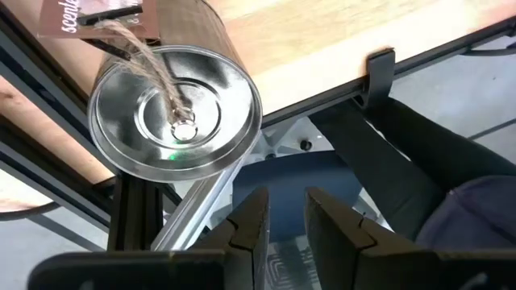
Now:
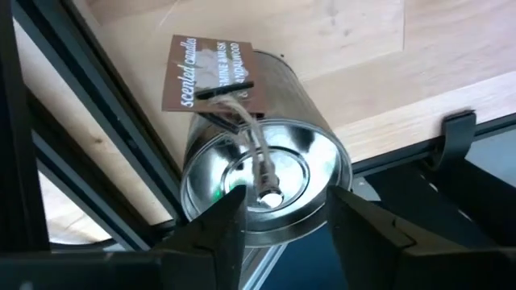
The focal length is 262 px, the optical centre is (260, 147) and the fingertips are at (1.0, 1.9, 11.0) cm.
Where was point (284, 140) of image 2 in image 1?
[190, 71]
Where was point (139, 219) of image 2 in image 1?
[79, 179]
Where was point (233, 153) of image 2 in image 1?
[140, 87]
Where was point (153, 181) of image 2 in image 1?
[84, 137]
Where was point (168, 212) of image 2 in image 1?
[107, 168]
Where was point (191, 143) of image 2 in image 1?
[96, 80]
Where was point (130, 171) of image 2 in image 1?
[55, 128]
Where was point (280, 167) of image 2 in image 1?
[192, 99]
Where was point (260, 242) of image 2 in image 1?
[189, 177]
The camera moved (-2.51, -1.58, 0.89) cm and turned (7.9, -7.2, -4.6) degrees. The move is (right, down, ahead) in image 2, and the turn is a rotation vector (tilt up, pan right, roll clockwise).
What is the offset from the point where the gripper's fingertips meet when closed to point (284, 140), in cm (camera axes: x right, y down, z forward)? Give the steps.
In image 1: (190, 71)
Lens distortion: small
Corrected for the turn = (190, 71) rotated by (-7.9, 7.2, 4.6) degrees = (230, 106)
Disparity in x = 230 - 284 = -54 px
Pixels from centre = 230 - 260 = -30 px
Depth = (focal length × move right - pixels from centre × move ahead) / disparity = (262 × (-2.51) - (-30) × 0.89) / (-54) = (-657.62 - (-26.7)) / (-54) = -630.92 / (-54) = 11.7 cm
Right of the camera = (x - centre x) × depth / focal length = (284 - 260) × 11.7 / 262 = 1.1 cm
Down from the camera = (y - centre y) × depth / focal length = (140 - 147) × 11.7 / 262 = -0.3 cm
Offset = (right, down, depth) - fingertips = (1.1, -0.3, 11.7) - (1.0, 1.9, 11.0) = (0.1, -2.2, 0.7) cm
Between the fingers? no
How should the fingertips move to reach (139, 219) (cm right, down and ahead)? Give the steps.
In image 1: (79, 179)
Lens distortion: small
Corrected for the turn = (79, 179) rotated by (-7.9, 7.2, 4.6) degrees = (117, 200)
Disparity in x = 117 - 139 = -22 px
Pixels from centre = 117 - 260 = -143 px
Depth = (focal length × move right - pixels from centre × move ahead) / disparity = (262 × (-2.51) - (-143) × 0.89) / (-22) = (-657.62 - (-127.27)) / (-22) = -530.35 / (-22) = 24.1 cm
Right of the camera = (x - centre x) × depth / focal length = (139 - 260) × 24.1 / 262 = -11.1 cm
Down from the camera = (y - centre y) × depth / focal length = (219 - 147) × 24.1 / 262 = 6.6 cm
Offset = (right, down, depth) - fingertips = (-11.1, 6.6, 24.1) - (1.0, 1.9, 11.0) = (-12.1, 4.7, 13.1) cm
Between the fingers? no
